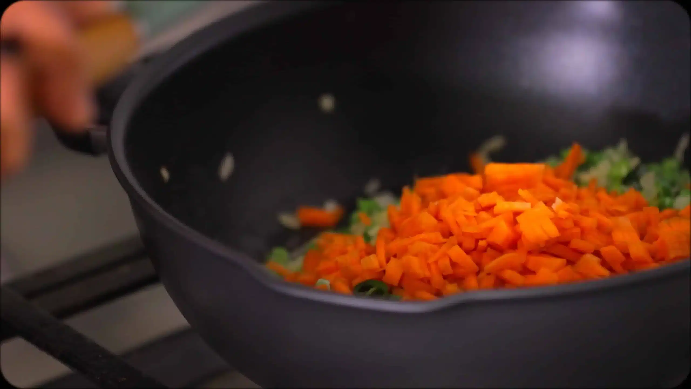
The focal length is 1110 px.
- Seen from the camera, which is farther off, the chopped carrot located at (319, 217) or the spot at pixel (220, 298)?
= chopped carrot located at (319, 217)
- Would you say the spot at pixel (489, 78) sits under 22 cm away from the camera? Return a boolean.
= False
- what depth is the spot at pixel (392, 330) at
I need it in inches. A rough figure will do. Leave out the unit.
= 12
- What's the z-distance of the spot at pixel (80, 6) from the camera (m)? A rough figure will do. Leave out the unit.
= 0.47
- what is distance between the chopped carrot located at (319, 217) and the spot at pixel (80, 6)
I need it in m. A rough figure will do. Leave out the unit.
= 0.13
